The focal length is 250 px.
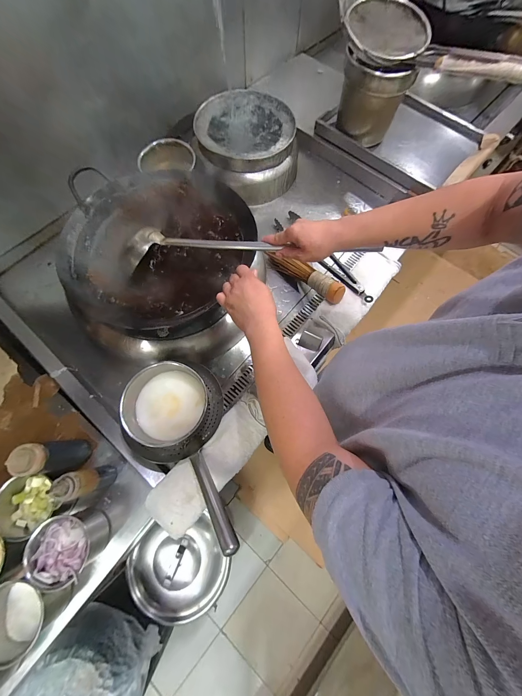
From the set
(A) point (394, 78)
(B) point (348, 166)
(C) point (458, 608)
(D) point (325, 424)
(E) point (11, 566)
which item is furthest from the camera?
(B) point (348, 166)

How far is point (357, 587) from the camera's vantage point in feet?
0.607

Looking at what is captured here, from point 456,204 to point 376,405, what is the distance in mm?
301

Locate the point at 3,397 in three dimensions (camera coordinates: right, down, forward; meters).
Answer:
(-0.654, 0.127, 0.644)

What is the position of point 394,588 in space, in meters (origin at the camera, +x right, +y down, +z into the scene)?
(0.084, 0.152, 0.161)

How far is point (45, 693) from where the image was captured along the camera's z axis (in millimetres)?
617

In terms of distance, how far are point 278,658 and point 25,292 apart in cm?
168.4

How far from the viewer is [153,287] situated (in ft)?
1.869

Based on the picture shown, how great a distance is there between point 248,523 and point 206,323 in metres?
1.050

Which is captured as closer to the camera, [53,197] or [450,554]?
[450,554]

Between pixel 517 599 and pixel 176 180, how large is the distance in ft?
2.757

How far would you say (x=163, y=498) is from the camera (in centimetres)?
54.1

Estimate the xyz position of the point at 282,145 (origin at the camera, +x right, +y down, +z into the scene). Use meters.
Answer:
(0.067, -0.619, 0.775)

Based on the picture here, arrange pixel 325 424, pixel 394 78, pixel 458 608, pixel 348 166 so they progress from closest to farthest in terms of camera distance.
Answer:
pixel 458 608, pixel 325 424, pixel 394 78, pixel 348 166

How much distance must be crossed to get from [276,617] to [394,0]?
88.48 inches

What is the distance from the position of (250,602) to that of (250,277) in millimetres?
1426

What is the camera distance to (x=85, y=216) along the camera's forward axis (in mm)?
615

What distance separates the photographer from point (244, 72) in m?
0.975

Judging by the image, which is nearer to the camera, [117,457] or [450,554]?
[450,554]

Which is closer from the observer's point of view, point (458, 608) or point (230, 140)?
point (458, 608)

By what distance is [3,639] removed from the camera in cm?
44.8

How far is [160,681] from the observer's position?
1039 mm

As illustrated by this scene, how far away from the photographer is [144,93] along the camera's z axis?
78.9 cm
